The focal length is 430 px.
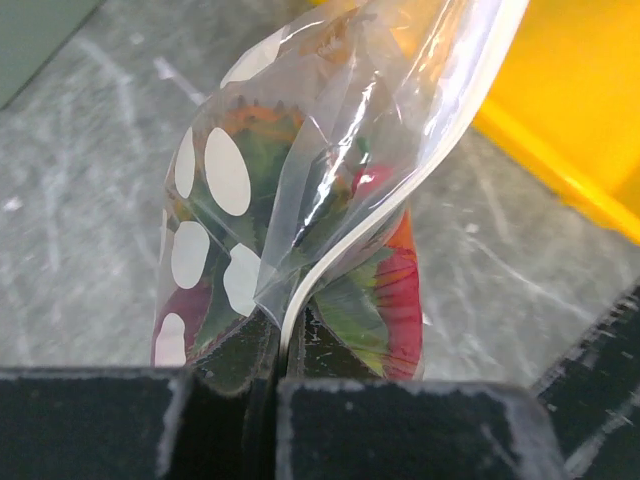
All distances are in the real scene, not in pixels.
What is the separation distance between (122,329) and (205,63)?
0.24 m

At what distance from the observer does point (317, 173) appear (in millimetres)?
108

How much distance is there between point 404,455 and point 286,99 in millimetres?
108

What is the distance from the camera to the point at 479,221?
0.37m

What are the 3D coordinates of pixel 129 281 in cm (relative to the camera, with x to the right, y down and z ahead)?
(-16.5, 3.6, 36.9)

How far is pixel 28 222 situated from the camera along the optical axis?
36.9 centimetres

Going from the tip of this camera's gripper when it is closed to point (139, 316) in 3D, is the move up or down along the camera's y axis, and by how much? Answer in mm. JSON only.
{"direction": "down", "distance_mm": 48}

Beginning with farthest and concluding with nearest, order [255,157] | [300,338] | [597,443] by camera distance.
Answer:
[597,443]
[255,157]
[300,338]

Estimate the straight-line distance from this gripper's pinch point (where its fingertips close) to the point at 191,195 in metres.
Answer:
0.05

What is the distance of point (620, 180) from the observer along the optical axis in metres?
0.37

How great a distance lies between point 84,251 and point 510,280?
368mm

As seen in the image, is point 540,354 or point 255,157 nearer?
point 255,157

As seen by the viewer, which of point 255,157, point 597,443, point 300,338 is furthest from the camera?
point 597,443

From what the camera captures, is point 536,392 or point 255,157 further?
point 536,392

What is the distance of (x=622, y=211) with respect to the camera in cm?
30.9

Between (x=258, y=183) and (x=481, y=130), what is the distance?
28.7 cm

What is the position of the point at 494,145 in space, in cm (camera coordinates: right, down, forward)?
(14.9, -8.1, 37.1)

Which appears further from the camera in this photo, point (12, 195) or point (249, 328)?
point (12, 195)

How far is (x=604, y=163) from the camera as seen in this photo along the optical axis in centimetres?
36.9

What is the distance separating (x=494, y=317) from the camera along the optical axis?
14.58 inches

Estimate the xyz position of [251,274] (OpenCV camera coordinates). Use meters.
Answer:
(-0.020, 0.010, 0.128)

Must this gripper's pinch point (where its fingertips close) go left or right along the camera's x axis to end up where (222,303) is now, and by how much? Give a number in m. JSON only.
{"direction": "left", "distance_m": 0.022}

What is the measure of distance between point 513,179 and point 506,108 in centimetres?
6.1

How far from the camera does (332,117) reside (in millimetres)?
107

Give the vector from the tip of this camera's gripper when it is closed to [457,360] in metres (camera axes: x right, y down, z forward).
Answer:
(0.126, 0.085, 0.221)

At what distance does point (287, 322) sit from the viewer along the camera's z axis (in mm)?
104

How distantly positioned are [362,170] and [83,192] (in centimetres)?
34.6
